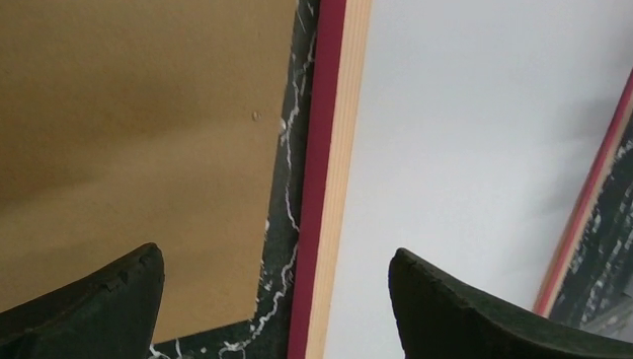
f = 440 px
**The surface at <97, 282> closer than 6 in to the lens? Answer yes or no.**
yes

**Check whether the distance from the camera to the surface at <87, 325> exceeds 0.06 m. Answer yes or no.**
yes

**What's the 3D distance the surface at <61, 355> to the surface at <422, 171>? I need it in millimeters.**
246 mm

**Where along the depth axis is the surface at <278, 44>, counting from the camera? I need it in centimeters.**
19.8 cm

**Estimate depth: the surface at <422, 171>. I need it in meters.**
0.291 m

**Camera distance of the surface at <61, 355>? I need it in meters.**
0.077 m

